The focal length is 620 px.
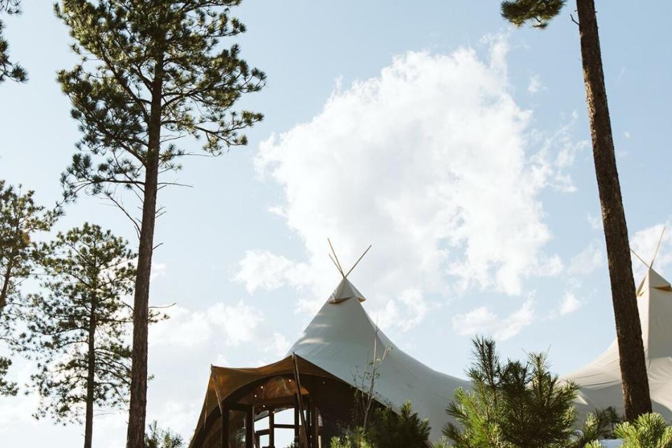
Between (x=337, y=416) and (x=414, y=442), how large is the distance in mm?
7532

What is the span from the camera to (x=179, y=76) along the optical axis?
12299mm

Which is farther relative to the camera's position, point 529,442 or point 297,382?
point 297,382

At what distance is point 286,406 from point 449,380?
4.16 meters

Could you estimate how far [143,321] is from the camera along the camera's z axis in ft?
35.3

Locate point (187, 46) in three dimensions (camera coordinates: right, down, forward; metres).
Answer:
(-2.91, -3.47, 12.12)

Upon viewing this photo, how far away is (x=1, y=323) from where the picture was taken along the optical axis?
17.0 m

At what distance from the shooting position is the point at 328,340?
1549 cm

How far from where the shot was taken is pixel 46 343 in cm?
1885

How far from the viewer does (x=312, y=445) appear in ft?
45.4

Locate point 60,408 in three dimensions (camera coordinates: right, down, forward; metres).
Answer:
(-8.68, 5.84, 18.94)

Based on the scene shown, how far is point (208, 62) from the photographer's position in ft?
40.4

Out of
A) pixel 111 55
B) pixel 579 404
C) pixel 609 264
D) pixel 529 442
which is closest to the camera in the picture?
pixel 529 442

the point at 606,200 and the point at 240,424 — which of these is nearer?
the point at 606,200

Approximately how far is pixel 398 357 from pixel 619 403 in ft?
16.7

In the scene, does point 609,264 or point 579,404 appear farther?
point 579,404

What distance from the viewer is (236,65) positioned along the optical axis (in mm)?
12418

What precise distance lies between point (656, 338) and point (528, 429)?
49.3 ft

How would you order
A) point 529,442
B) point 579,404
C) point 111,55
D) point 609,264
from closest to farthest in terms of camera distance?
point 529,442, point 609,264, point 111,55, point 579,404

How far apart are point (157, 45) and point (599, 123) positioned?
307 inches

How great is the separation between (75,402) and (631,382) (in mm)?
17322

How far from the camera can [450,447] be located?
11.3 ft

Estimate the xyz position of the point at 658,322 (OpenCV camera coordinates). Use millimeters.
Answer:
(8218, 2536, 16561)
